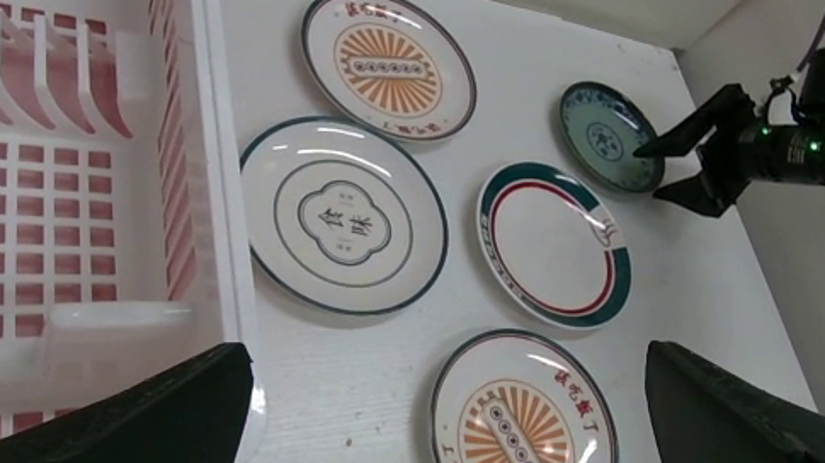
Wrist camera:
The off-center distance of the pink dish rack seen at (84, 247) from the gripper centerline is 24.0 cm left.
The axial distance from the jaws to the pink dish rack seen at (84, 247) is 20.4 cm.
